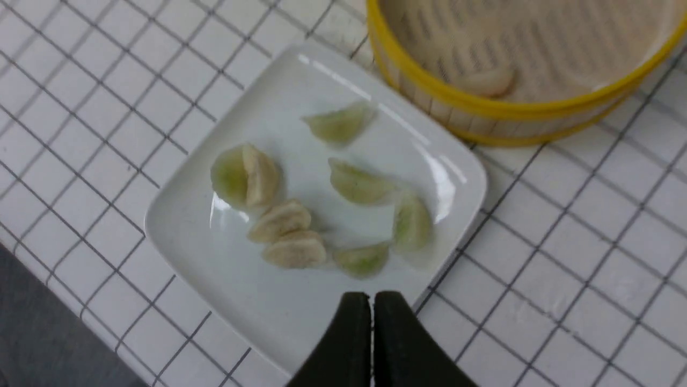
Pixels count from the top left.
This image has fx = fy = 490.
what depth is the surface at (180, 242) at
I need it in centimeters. I'd estimate 44.0 cm.
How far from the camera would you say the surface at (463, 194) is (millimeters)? Depth: 412 mm.
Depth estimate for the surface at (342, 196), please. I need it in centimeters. About 43.3 cm.
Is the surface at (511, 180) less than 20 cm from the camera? no
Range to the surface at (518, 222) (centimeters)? I'd estimate 41.5 cm.
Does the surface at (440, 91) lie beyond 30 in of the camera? no
